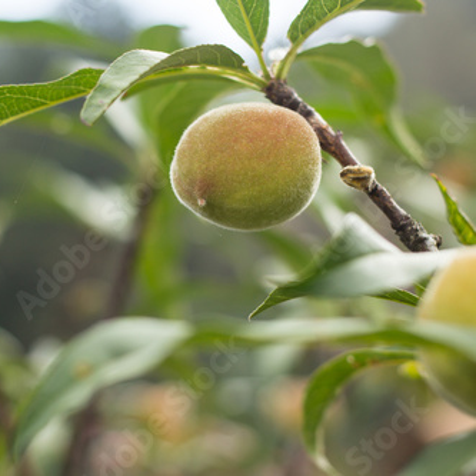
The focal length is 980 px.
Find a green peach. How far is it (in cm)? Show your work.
Position in the image: (248, 166)
Edge pixels: (170, 175), (320, 157)
Span in the image = √((320 − 170)² + (175 − 157)²) = 151 px
Actual span ≈ 4.2 cm
Depth = focal length × actual span ÷ span in the image = 980 × 4.2 ÷ 151 = 27.3 cm
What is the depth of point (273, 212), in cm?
27.5
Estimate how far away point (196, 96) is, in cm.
32.5
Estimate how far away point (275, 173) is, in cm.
27.2
